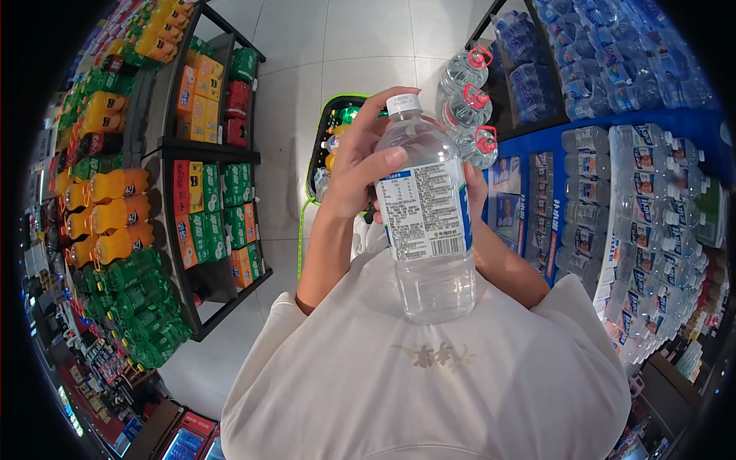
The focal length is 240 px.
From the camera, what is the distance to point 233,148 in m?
1.084

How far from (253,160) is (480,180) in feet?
4.895

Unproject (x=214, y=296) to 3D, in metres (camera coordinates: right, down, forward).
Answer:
(-0.926, 0.276, 1.043)

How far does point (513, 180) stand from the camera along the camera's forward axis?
3.405ft

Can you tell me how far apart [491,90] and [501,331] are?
1446mm

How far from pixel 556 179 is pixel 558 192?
45 mm

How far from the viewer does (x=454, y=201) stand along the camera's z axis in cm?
18.2

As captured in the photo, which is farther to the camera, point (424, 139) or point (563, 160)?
point (563, 160)

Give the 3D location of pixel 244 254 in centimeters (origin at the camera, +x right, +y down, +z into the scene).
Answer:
(-79.5, 4.9, 120.0)

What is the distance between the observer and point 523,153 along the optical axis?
85.4 centimetres

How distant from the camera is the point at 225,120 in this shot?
3.098 ft

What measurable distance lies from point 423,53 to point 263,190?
1.388m

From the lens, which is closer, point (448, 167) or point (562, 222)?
point (448, 167)

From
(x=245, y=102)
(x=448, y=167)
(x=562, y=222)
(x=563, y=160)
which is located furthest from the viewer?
(x=245, y=102)

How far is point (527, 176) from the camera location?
2.772 feet

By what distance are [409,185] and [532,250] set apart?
37.26 inches

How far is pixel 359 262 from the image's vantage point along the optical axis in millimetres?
355

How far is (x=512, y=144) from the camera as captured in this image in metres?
0.943

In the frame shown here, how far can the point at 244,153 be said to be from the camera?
117.8cm

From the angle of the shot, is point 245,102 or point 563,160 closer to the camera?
point 563,160

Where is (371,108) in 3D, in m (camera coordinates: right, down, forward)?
(-0.011, -0.124, 0.189)

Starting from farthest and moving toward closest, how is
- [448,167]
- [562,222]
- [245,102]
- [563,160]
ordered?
[245,102] → [562,222] → [563,160] → [448,167]

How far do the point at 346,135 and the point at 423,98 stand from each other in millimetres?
1287
